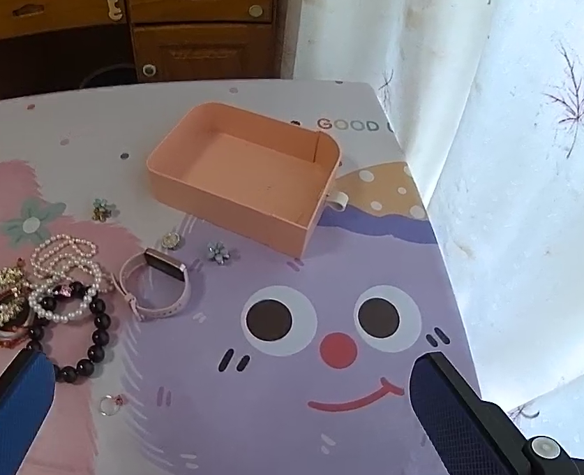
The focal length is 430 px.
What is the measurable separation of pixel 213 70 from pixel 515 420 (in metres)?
1.01

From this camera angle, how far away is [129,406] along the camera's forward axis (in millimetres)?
320

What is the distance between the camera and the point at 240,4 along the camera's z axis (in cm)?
89.1

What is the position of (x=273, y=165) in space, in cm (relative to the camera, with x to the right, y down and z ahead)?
(-2.1, -8.2, 49.2)

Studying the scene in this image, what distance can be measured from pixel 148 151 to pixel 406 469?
0.44 meters

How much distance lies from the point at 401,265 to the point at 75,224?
34.5 cm

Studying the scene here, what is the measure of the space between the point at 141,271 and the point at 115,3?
772mm

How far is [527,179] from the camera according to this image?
11.24 inches

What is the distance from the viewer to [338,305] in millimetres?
401

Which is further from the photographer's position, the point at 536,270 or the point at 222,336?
the point at 222,336

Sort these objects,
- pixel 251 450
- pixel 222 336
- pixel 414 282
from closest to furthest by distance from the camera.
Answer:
pixel 251 450
pixel 222 336
pixel 414 282

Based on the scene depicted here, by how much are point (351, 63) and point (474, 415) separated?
650 millimetres

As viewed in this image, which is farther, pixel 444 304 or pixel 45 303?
pixel 444 304

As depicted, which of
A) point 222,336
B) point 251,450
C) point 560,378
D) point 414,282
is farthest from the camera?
point 414,282

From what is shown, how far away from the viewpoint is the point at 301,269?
41.9cm

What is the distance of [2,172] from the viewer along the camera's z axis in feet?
1.47

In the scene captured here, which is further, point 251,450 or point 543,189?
point 251,450

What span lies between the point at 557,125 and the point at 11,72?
140.8cm

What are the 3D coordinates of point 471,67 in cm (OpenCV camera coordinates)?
(20.0, -18.1, 41.4)

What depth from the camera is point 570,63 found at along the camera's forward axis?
0.709 ft

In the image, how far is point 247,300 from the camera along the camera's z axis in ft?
1.28

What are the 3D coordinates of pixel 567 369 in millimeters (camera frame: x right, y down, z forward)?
(208, 95, 260)

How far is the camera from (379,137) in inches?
21.66
